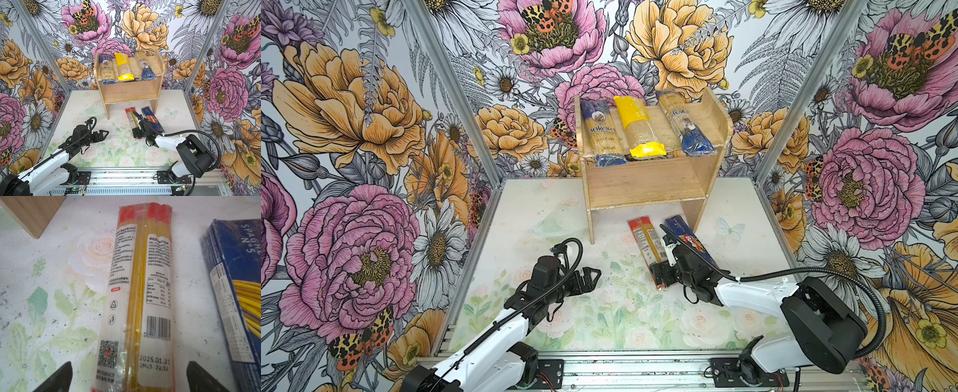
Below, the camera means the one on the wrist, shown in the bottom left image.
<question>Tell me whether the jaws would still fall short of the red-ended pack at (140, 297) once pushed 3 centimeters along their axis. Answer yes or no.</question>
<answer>yes</answer>
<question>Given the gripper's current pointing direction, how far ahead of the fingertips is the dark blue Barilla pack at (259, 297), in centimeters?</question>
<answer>3.8</answer>
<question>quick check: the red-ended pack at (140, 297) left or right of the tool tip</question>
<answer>right</answer>
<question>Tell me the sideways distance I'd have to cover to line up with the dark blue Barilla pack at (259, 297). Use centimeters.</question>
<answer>right 12.2</answer>
